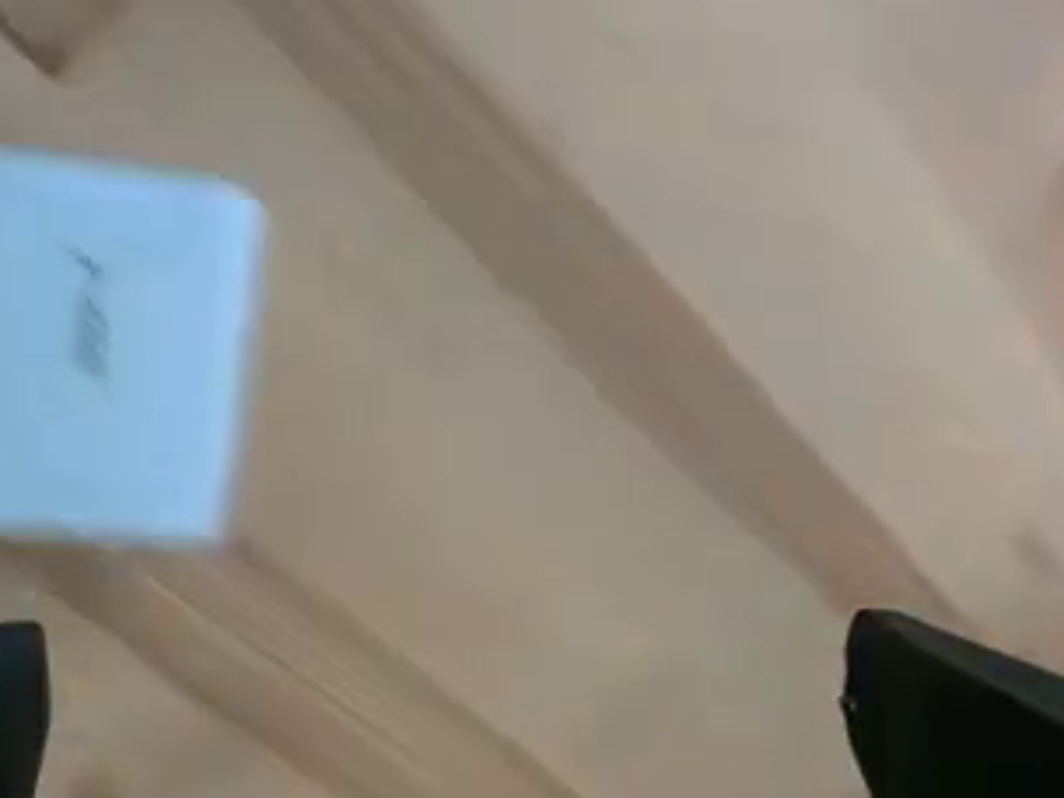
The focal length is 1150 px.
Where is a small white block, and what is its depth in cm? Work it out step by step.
Location: (96, 253)
Opposite edges: (65, 535), (102, 162)
Size in pixels = sqrt((102 - 65)**2 + (535 - 162)**2) = 375 px
Actual size ~ 4.5 cm
Depth = focal length * actual size / size in pixels = 1150 * 4.5 / 375 = 13.8 cm
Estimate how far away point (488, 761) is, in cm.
19.5
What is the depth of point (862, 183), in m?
0.186
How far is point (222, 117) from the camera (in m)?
0.160
